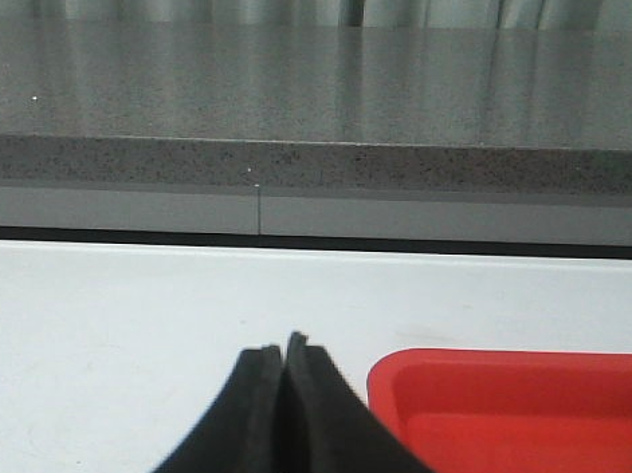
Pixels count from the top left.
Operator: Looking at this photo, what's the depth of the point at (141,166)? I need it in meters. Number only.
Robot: 0.534
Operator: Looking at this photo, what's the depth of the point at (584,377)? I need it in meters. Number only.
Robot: 0.381
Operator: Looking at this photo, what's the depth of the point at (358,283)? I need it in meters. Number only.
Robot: 0.521
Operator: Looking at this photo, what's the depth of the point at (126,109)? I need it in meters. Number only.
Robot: 0.600
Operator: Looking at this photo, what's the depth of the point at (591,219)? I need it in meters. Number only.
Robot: 0.559
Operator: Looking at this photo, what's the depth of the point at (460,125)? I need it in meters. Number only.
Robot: 0.578
